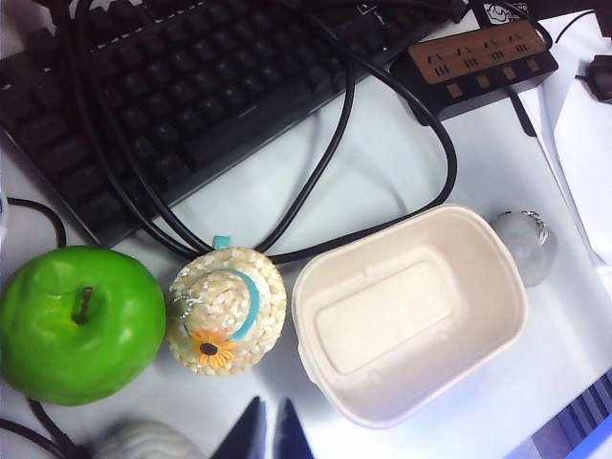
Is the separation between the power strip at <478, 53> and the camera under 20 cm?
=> No
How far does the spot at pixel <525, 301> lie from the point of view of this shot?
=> 33.6 cm
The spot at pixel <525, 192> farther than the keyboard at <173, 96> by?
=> 15.2 cm
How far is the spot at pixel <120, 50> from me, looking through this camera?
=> 28.5 cm
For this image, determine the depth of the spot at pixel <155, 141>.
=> 28.2 cm
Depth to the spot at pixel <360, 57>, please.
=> 35.5 cm
